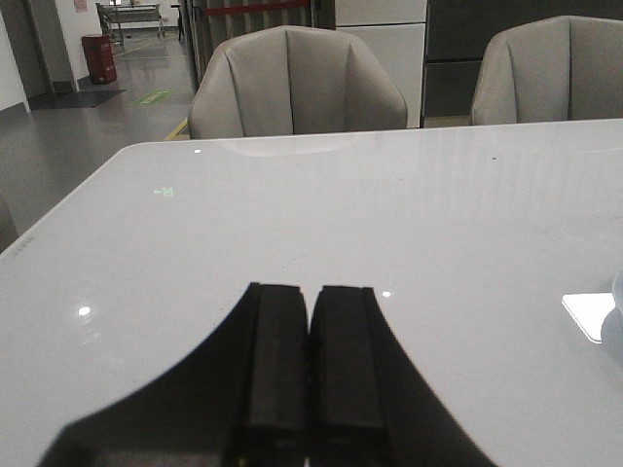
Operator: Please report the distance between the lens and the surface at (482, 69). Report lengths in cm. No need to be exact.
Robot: 102 centimeters.
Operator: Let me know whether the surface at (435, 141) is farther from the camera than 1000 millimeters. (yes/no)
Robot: No.
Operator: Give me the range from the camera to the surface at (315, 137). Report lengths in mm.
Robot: 871 millimeters.
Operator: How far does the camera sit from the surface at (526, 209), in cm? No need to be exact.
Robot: 56 centimeters.
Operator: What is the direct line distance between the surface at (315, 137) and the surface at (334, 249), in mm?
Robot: 410 millimeters.
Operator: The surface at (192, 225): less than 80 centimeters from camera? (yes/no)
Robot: Yes.
